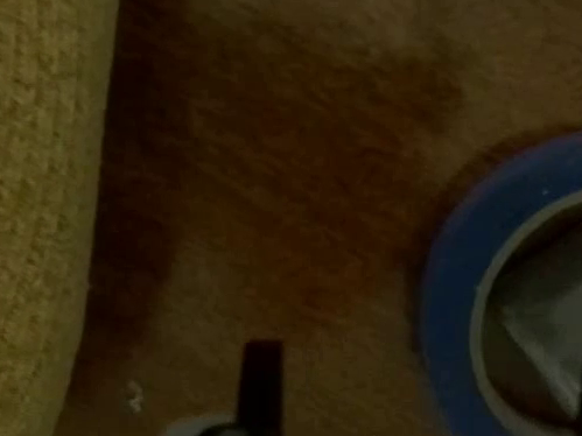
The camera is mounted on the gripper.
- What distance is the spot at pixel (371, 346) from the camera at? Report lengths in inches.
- ~10in
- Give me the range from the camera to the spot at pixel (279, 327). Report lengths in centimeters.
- ~26cm
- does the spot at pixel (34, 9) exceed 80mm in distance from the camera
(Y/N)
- Y
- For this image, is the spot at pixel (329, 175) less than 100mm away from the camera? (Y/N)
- N
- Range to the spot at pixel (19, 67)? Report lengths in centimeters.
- ~17cm
